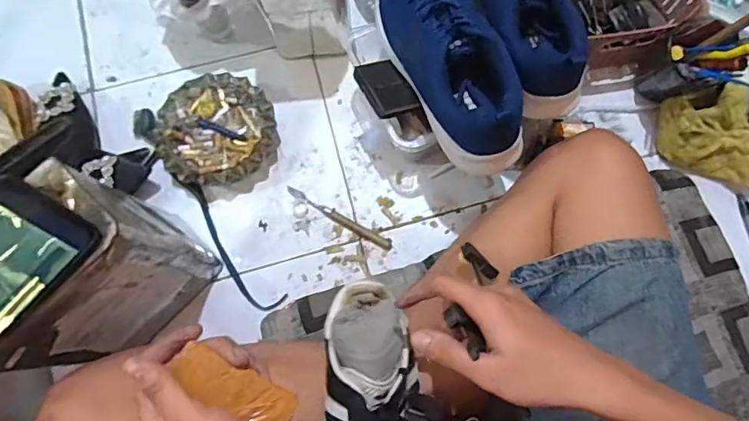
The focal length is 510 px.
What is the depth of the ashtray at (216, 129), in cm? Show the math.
Edge pixels: (152, 136), (279, 136)
Real span ≈ 16.6 cm
Span in the image = 279 - 152 = 127 px
Distance = focal length * real span / span in the image = 510 * 16.6 / 127 = 66.7 cm
